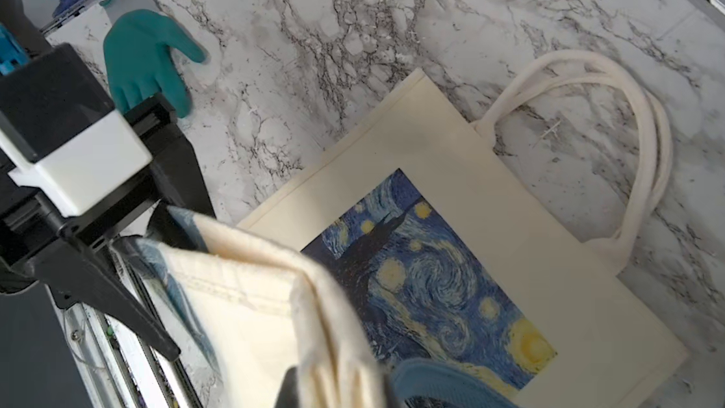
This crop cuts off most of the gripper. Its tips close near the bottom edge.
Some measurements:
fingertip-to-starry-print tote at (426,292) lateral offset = 104mm to the right
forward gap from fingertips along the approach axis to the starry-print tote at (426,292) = 282mm
